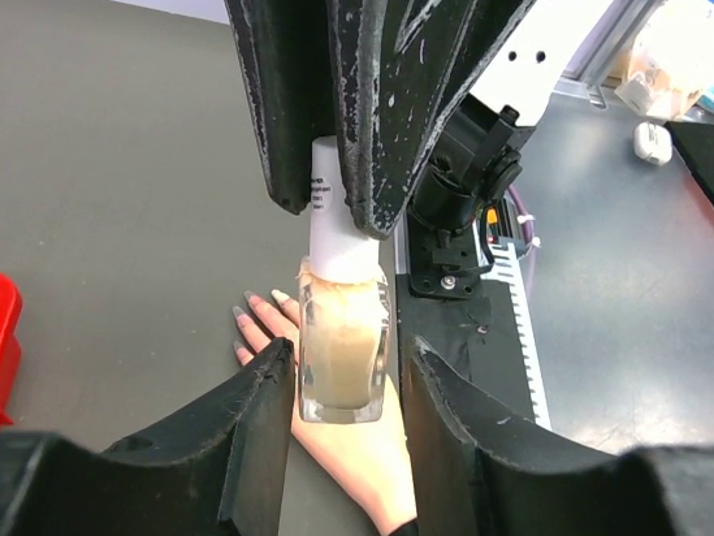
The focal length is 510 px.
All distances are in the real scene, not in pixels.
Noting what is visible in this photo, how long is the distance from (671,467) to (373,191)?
0.231 feet

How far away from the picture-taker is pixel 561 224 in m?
0.56

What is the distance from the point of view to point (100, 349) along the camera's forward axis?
1.218 ft

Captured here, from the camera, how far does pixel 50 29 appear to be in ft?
1.81

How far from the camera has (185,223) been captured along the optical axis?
0.45 m

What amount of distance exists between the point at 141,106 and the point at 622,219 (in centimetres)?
54.2

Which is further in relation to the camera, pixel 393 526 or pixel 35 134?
pixel 35 134

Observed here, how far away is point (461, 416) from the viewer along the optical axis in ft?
0.29

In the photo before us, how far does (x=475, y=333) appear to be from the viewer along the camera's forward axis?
1.484 ft

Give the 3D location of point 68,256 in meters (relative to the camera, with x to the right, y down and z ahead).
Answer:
(-0.236, -0.009, 0.406)

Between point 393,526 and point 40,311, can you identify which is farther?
point 40,311

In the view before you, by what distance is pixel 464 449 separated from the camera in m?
0.07

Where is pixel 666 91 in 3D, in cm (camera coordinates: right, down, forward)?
(40.6, -23.1, 67.9)

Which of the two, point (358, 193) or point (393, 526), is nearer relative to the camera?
point (358, 193)

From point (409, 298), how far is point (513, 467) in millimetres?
407

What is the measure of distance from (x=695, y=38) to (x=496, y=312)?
494 mm

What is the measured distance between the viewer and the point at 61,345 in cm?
36.5
